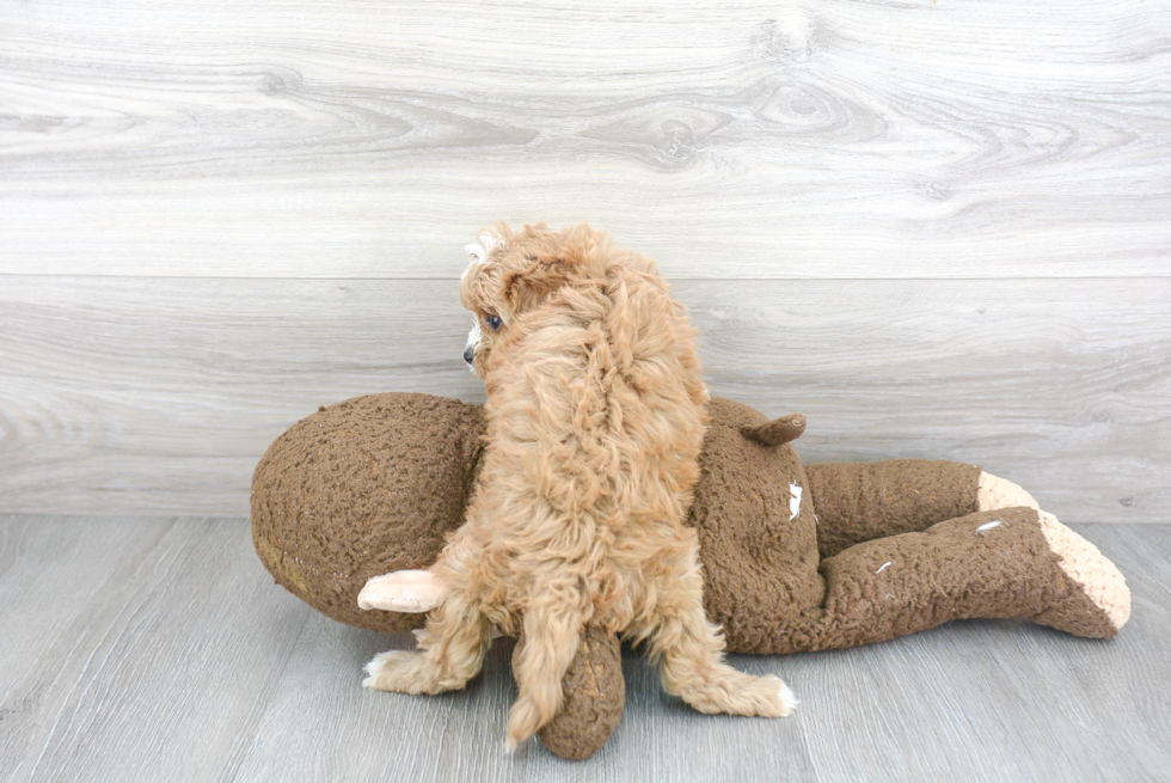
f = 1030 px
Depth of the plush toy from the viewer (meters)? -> Relative to the camera, the plush toy sits at a depth of 0.681 m.
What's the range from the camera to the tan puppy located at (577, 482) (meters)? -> The tan puppy located at (577, 482) appears at a camera distance of 0.580 m.
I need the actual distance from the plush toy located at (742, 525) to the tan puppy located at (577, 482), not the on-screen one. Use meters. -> Straight-line distance, the plush toy located at (742, 525) to the tan puppy located at (577, 482): 0.153 m.
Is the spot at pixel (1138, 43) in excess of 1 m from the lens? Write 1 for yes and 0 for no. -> 0
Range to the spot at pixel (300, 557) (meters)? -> From the viewpoint of this photo, the spot at pixel (300, 557) is 0.657 m away.
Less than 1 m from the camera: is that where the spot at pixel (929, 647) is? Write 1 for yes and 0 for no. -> 1
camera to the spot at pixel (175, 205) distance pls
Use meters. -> In camera coordinates, the spot at pixel (175, 205) has a depth of 0.798 m.
